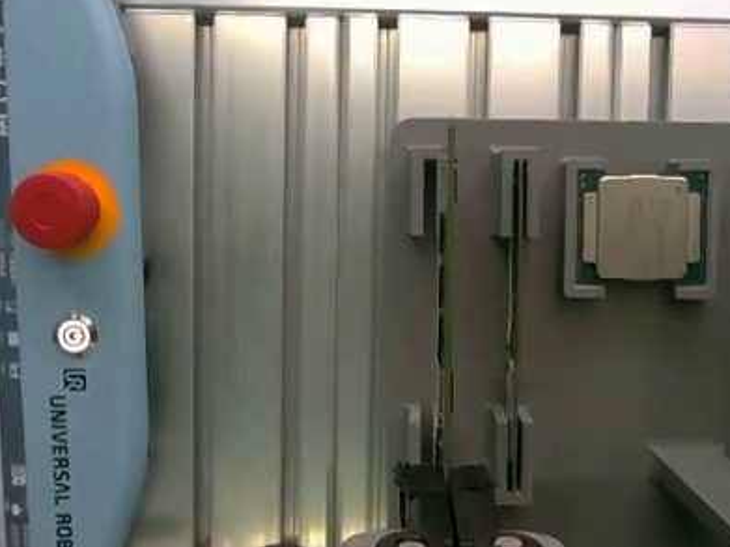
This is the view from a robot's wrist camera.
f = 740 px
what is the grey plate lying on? a ridged metal surface
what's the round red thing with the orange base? an emergency stop button
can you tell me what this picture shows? a view from above of a grey fixture holding a processor and two thin upright boards on a grooved metal table, with a blue universal robots control panel on the left and a black gripper at the bottom.
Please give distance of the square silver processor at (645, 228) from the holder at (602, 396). 7.6 centimetres
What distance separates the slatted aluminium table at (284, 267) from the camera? 32.9 centimetres
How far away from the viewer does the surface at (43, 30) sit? 28.4 centimetres
